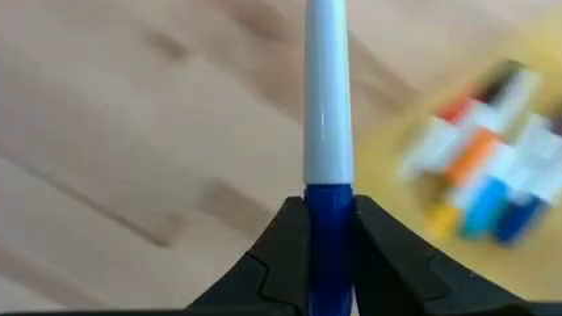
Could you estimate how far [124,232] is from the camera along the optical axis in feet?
0.669

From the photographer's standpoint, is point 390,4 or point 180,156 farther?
point 390,4

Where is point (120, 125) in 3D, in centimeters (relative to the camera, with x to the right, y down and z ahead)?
(-7.5, -1.6, 20.4)

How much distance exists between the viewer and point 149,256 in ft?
0.678

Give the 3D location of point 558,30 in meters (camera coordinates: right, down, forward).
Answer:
(0.181, -0.083, 0.268)

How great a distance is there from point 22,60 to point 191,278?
0.126m

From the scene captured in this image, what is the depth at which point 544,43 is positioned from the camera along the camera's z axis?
10.44 inches

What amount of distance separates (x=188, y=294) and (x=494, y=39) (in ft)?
0.750

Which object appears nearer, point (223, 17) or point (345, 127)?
point (345, 127)

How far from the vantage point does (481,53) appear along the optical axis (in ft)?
0.831

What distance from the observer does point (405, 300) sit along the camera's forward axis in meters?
0.067

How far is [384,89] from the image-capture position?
9.35 inches

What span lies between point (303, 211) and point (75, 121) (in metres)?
0.147

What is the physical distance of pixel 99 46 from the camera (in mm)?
203

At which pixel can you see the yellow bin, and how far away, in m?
(535,151), 0.252 m

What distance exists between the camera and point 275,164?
22.2 centimetres

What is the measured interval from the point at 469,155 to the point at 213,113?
0.142 metres

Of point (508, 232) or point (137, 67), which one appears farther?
point (508, 232)

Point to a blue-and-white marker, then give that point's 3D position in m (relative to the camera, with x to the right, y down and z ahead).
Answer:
(326, 164), at (0.011, 0.001, 0.099)
